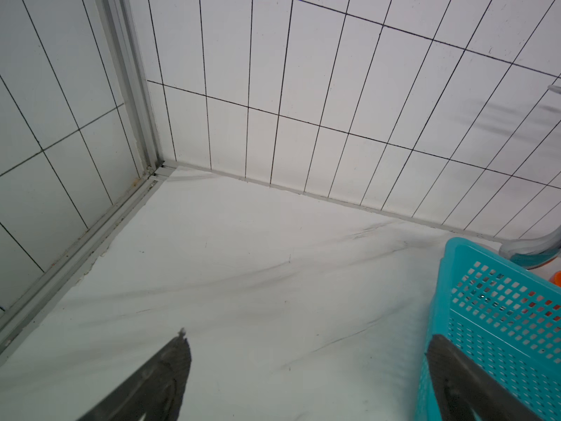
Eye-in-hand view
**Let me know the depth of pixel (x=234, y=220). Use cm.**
41.8 centimetres.

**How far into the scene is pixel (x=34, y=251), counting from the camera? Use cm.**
33.4 centimetres.

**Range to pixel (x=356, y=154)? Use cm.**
45.4 centimetres.

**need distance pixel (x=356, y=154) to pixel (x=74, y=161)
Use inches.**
18.0 inches.

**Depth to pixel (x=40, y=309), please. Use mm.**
290 millimetres.

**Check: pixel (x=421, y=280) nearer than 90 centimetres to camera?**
Yep.

